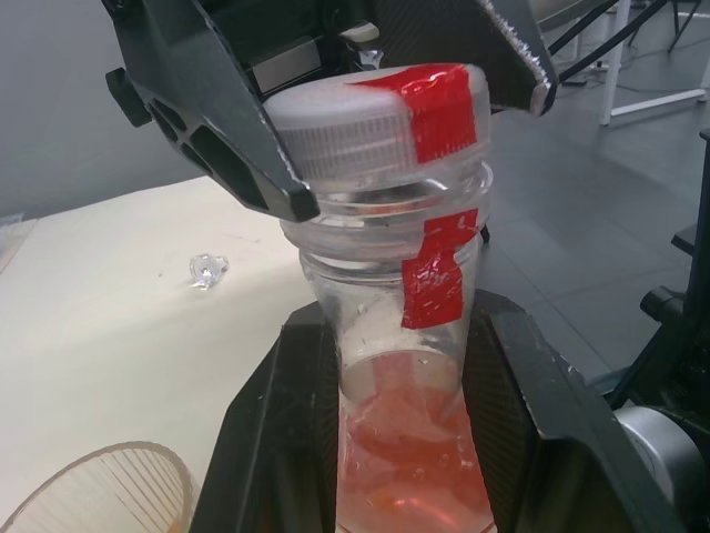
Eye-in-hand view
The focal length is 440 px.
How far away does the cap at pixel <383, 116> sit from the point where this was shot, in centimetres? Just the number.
5.8
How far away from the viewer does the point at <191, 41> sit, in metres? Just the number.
0.069
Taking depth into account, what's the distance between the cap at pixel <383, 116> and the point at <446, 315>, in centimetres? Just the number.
3.3
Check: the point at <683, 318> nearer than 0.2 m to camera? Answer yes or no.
No
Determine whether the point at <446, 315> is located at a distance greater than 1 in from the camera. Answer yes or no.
Yes
